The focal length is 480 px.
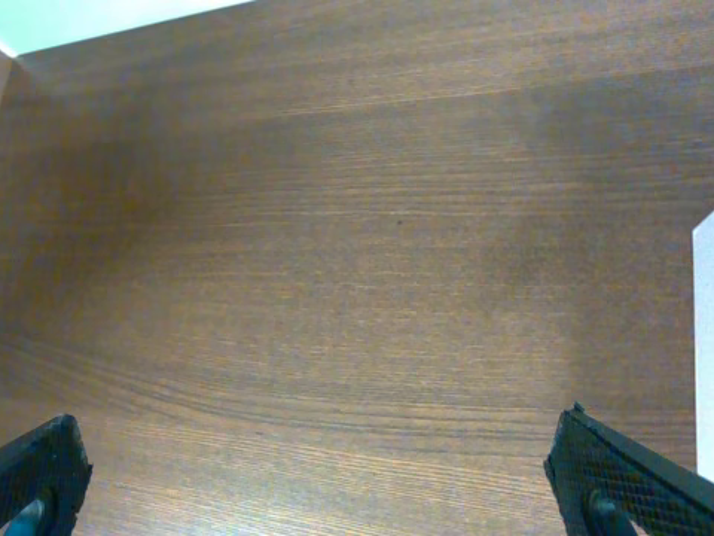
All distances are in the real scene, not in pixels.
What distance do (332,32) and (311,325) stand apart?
0.919ft

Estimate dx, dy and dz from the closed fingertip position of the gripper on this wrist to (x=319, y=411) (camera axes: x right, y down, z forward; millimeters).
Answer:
(-21, 72, 262)

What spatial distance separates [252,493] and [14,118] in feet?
1.77

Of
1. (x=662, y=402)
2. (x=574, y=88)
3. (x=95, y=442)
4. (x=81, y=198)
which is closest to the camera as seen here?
(x=662, y=402)

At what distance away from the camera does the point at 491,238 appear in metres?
0.36

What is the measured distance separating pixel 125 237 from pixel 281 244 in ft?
0.56

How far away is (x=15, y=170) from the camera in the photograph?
1.766 ft

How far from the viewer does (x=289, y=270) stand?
1.302 ft

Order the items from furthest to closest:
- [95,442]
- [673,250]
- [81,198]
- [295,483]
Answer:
[81,198] > [95,442] > [295,483] > [673,250]

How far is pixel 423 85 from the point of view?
41.0 cm

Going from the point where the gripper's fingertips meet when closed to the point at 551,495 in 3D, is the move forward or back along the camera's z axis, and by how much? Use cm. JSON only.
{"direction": "forward", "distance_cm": 20.7}

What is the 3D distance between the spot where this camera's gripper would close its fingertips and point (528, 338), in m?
0.27

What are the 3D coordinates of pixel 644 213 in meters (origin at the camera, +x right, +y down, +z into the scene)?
(0.191, -0.036, 0.334)

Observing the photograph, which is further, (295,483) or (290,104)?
(290,104)

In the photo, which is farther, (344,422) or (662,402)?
(344,422)

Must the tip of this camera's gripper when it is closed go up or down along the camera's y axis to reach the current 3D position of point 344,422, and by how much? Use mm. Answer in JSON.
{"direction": "down", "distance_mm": 77}

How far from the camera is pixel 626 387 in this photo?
0.31 metres

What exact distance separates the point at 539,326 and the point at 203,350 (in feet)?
0.86

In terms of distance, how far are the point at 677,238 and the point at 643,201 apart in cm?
3.2

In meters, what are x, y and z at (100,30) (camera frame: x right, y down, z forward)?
(-0.308, -0.285, 0.554)

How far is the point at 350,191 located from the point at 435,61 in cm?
13.3

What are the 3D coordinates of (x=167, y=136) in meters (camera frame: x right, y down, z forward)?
(-0.194, -0.135, 0.481)

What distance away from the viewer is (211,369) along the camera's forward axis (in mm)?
391

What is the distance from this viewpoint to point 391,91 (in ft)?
1.37

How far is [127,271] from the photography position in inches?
17.57

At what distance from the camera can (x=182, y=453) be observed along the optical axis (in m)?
0.38

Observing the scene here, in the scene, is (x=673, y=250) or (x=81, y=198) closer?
(x=673, y=250)
